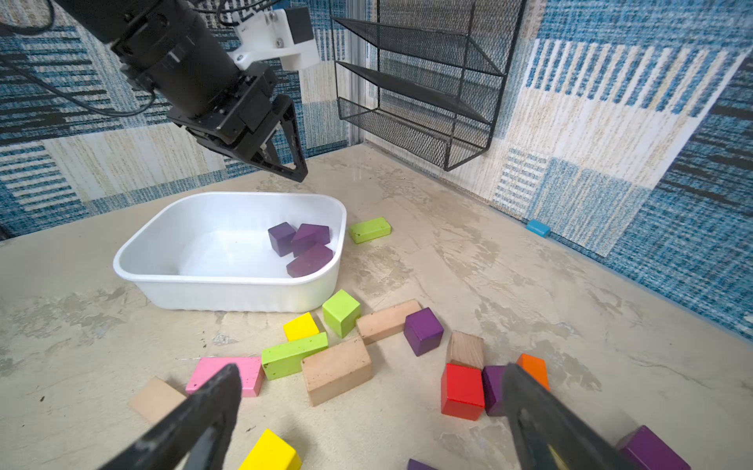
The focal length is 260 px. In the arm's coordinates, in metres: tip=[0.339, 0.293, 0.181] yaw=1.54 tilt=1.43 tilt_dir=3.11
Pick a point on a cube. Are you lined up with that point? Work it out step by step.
Cube: pixel (423, 332)
Going straight down, the gripper lands: below the picture
Error right in the picture ~ 0.054 m
Error up in the picture ~ 0.119 m
Picture right, in the arm's axes = (cos(yaw), sin(yaw)) = (cos(1.54), sin(1.54)) = (0.031, 1.000)
Picture up, in the arm's axes = (-sin(yaw), cos(yaw)) = (-1.000, 0.031)
Move = error right * picture right + error up * picture up = 0.054 * (0.031, 1.000) + 0.119 * (-1.000, 0.031) = (-0.117, 0.058) m
Goal = tip + move = (0.339, 0.293) + (-0.117, 0.058) = (0.222, 0.351) m
Distance to move = sqrt((-0.117)**2 + 0.058**2) = 0.131 m
Lined up (within 0.02 m)? 0.131 >= 0.02, so no
